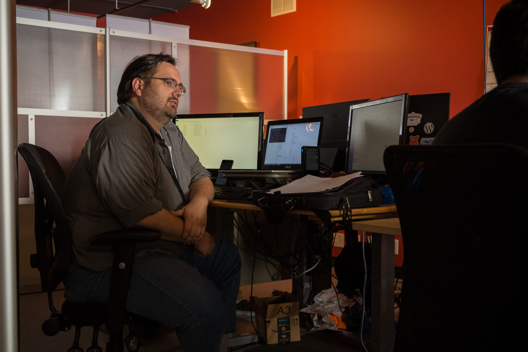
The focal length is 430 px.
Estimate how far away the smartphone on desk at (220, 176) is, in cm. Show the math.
Edge pixels: (228, 159), (220, 185)
Actual size ≈ 16.0 cm
Size in pixels = √((228 - 220)² + (185 - 159)²) = 27 px
Distance = focal length × actual size / size in pixels = 430 × 16.0 / 27 = 254.8 cm
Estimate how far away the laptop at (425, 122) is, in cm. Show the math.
Edge pixels: (427, 94), (427, 144)
Actual size ≈ 23.7 cm
Size in pixels = 144 - 94 = 50 px
Distance = focal length × actual size / size in pixels = 430 × 23.7 / 50 = 203.8 cm
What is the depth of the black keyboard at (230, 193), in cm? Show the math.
Edge pixels: (214, 192), (250, 194)
Actual size ≈ 17.0 cm
Size in pixels = √((250 - 214)² + (194 - 192)²) = 36 px
Distance = focal length × actual size / size in pixels = 430 × 17.0 / 36 = 203.1 cm
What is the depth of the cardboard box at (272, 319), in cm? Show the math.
Edge pixels: (275, 296), (275, 344)
Actual size ≈ 24.4 cm
Size in pixels = 344 - 296 = 48 px
Distance = focal length × actual size / size in pixels = 430 × 24.4 / 48 = 218.6 cm
